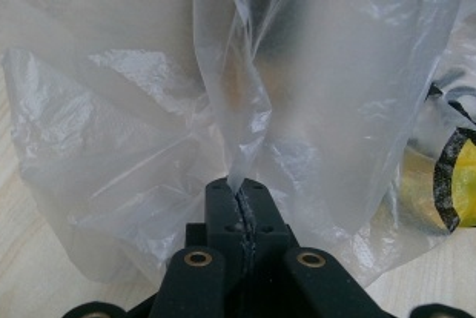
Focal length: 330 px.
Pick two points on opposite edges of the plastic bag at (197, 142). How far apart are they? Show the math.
Physical size ≈ 18.3 cm
Edge pixels: (14, 142), (404, 142)
Size in pixels = 404 - 14 = 390 px
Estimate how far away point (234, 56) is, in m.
0.15
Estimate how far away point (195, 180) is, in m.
0.17
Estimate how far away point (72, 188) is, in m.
0.17
